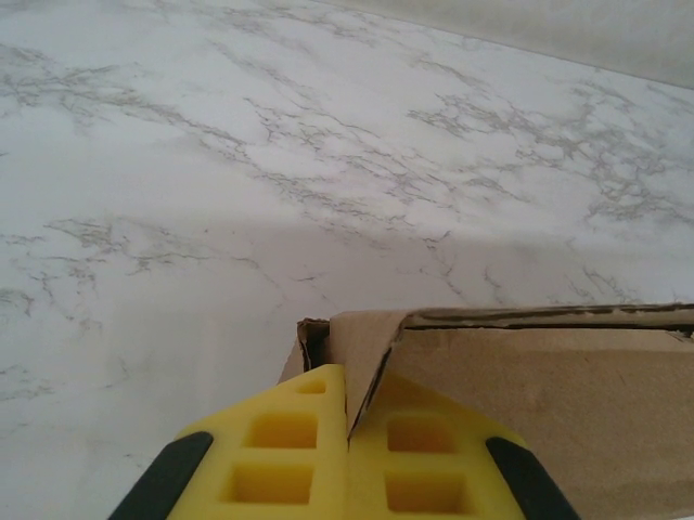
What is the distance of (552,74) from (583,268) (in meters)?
0.30

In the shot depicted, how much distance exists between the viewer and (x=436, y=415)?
7.0 cm

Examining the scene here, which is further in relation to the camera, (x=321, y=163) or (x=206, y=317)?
(x=321, y=163)

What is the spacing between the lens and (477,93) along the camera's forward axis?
0.46m

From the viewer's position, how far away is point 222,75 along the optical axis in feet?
1.23

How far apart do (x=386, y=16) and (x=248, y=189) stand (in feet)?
1.07

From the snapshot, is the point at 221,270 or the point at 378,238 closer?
the point at 221,270

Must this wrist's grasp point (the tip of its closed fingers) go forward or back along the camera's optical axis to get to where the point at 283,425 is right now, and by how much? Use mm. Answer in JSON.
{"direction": "back", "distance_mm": 24}

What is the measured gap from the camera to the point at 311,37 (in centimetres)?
43.8

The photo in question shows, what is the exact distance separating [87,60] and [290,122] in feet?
0.56

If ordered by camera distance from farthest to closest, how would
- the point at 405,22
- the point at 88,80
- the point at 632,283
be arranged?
the point at 405,22 → the point at 632,283 → the point at 88,80

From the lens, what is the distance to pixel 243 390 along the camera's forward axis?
0.24 meters

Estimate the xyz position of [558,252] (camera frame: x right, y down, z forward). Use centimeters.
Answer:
(18.6, -0.5, 36.8)

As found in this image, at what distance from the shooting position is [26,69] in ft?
1.06

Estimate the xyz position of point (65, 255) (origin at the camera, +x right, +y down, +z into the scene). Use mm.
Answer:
(-171, -2, 256)

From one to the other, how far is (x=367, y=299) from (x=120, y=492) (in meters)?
0.18

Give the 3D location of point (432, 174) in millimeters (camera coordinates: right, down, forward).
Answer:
(77, -74, 377)

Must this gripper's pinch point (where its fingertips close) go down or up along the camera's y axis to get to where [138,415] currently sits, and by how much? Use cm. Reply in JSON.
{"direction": "down", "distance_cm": 5.4}

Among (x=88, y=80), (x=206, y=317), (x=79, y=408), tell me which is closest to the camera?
(x=79, y=408)

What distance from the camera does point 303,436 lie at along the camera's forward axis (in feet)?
0.23

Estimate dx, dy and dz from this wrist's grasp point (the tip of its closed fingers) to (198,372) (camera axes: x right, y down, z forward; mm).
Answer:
(-85, 35, 146)

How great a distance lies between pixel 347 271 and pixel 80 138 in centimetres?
21.5

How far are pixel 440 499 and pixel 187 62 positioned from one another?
405 millimetres

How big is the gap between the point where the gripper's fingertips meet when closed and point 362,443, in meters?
0.03

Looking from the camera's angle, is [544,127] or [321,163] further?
[544,127]

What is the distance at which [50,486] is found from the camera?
0.650ft

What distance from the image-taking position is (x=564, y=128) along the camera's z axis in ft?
1.55
